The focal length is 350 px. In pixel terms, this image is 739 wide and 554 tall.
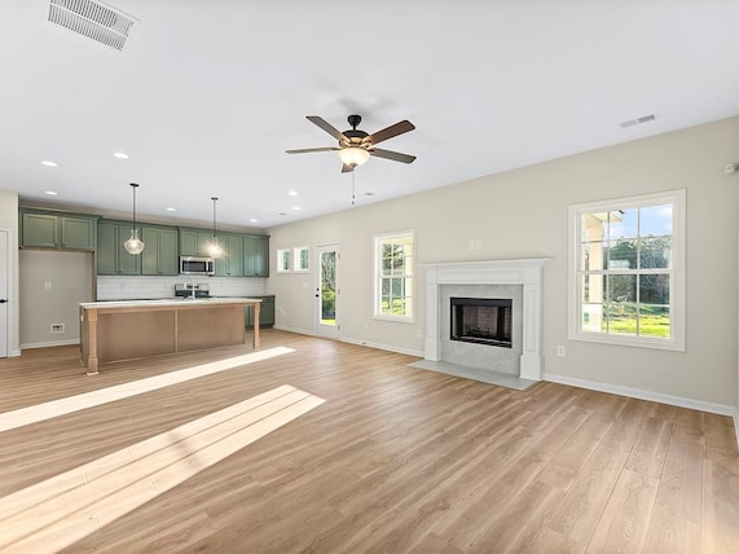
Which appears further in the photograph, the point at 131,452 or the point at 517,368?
the point at 517,368

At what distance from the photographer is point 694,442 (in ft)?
9.25

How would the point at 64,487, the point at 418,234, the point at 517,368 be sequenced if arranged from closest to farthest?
the point at 64,487 → the point at 517,368 → the point at 418,234

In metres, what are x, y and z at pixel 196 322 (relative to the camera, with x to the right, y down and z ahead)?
(-3.02, 0.80, 6.03)

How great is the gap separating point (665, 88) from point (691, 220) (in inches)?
54.7

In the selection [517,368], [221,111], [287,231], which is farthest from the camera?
[287,231]

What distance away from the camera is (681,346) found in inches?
140

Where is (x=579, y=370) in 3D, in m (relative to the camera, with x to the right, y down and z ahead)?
(2.41, 1.09, 4.20)

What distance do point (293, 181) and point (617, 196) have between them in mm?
4019

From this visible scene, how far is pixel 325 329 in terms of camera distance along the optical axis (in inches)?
303

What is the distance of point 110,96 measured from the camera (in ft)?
8.95

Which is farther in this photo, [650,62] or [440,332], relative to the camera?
[440,332]

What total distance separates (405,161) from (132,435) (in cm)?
327

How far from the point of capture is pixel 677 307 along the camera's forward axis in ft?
11.8

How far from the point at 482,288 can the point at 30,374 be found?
6.15 m

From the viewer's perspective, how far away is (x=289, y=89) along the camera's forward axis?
269cm

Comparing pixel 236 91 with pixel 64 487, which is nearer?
pixel 64 487

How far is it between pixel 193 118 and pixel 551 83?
118 inches

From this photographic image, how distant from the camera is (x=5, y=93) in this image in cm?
265

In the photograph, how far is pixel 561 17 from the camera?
2.04m

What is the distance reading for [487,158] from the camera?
433cm

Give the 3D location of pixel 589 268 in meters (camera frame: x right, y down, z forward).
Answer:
(2.54, -0.10, 4.21)

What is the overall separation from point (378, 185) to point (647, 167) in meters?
3.23
